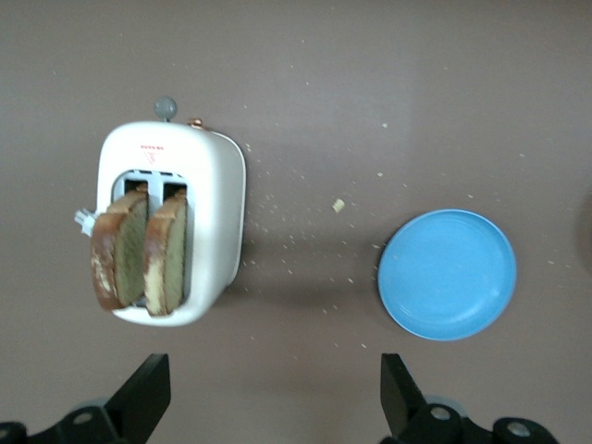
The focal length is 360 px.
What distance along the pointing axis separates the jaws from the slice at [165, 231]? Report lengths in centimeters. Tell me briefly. Close to 15.4 cm.
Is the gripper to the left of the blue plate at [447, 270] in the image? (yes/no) yes
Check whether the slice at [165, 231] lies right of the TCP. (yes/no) no
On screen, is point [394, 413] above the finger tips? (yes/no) No.
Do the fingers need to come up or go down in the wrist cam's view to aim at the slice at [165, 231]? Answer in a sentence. It's up.
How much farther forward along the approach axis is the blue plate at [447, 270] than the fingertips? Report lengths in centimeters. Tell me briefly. 37.1 cm ahead.
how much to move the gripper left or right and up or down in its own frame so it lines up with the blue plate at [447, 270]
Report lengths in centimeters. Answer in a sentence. The gripper should go 23.2 cm right and 3.7 cm down.
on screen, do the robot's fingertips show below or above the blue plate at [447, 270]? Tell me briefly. The robot's fingertips appear below the blue plate at [447, 270] in the shot.
